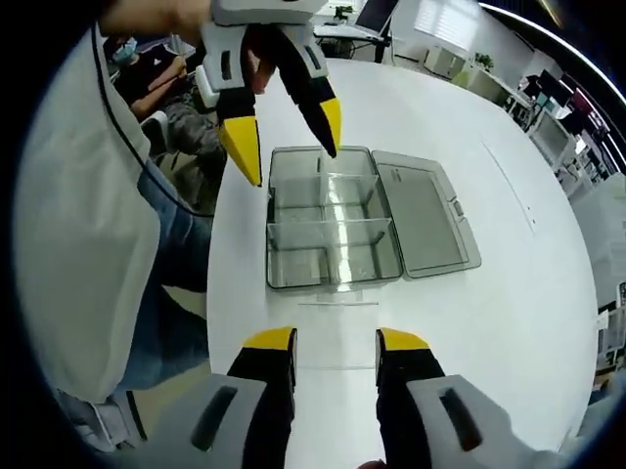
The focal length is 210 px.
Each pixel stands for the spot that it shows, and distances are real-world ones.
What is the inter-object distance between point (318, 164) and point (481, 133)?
1.717 feet

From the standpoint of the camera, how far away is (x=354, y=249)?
0.741 feet

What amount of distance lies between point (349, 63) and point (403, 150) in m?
0.506

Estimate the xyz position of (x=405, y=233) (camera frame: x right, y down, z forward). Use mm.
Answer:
(88, -5, 226)

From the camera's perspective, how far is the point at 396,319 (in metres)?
0.196

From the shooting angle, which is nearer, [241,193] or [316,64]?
[316,64]

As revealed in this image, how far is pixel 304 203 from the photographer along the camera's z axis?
0.247 m

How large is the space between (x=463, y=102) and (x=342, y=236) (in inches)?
29.81

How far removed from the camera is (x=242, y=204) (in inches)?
9.43

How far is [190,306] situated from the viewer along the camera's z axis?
77.3cm

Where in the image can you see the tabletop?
(509, 322)

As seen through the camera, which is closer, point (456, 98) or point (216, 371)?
point (216, 371)

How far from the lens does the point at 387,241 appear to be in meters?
0.199

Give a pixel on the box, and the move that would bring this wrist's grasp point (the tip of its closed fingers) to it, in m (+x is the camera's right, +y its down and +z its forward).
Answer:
[333,230], offset (-0.007, -0.062, 0.067)

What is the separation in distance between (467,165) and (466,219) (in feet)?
0.598

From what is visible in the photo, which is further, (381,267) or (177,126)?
(177,126)

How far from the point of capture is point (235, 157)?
11.5cm

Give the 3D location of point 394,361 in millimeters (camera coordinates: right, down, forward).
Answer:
(27, 51, 70)

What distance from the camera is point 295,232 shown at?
0.617 feet

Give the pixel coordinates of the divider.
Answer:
(337, 304)
